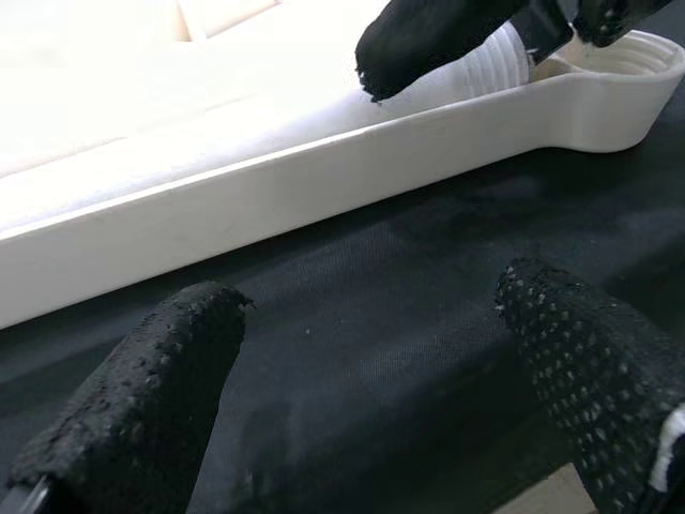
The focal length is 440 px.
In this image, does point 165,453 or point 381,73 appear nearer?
point 165,453

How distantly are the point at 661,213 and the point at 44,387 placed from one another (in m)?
0.246

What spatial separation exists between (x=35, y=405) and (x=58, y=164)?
0.269 ft

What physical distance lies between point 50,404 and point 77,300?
4.0 cm

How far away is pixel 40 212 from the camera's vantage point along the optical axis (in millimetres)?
145

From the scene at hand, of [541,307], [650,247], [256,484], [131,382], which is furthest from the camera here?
[650,247]

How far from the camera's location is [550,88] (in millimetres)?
180

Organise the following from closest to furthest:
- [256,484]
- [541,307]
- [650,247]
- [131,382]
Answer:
1. [131,382]
2. [541,307]
3. [256,484]
4. [650,247]

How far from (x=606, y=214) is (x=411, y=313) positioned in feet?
0.323

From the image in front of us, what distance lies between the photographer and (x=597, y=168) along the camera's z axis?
206 mm

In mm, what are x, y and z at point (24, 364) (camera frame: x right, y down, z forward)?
(-113, 37, 152)

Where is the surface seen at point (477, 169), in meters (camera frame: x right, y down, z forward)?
(0.064, -0.043, 0.211)

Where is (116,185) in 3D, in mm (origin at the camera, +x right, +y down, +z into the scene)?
(-79, -25, 149)

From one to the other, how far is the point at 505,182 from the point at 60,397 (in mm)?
196

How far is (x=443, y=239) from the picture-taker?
0.181 m

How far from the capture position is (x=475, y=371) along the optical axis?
145 mm

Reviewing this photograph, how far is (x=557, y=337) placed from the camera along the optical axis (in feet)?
0.257

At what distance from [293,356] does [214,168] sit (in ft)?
0.236

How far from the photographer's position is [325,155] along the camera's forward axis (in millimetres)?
163

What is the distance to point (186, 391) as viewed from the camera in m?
0.069

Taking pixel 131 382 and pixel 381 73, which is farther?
pixel 381 73

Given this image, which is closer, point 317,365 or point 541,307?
point 541,307

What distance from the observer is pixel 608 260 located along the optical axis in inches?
6.61
